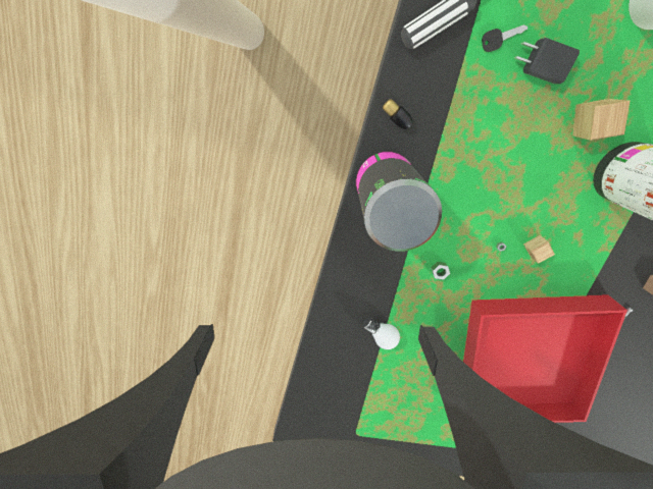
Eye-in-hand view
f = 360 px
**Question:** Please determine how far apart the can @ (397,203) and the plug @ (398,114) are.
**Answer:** Around 122 millimetres

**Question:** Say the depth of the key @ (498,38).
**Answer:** Around 345 millimetres

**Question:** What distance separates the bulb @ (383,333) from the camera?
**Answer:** Around 472 millimetres

